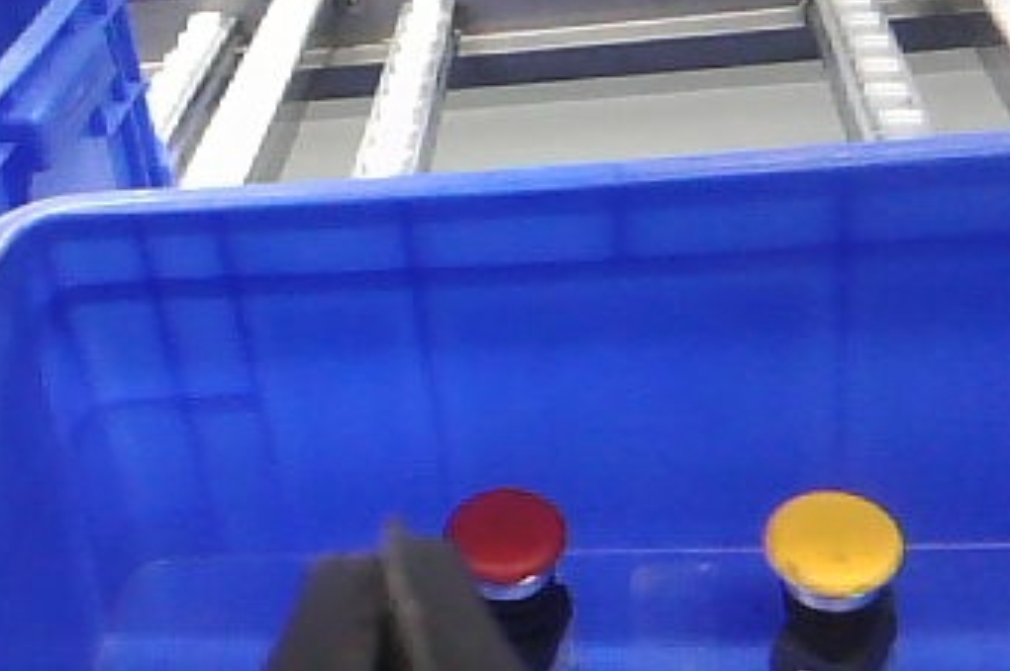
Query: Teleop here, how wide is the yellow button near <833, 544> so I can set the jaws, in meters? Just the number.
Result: 0.039
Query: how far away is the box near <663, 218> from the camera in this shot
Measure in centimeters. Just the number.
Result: 47.2
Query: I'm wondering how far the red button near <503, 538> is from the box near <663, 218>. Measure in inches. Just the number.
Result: 4.5
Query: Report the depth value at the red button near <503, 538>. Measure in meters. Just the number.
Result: 0.456
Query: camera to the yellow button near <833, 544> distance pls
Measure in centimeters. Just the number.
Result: 43.3
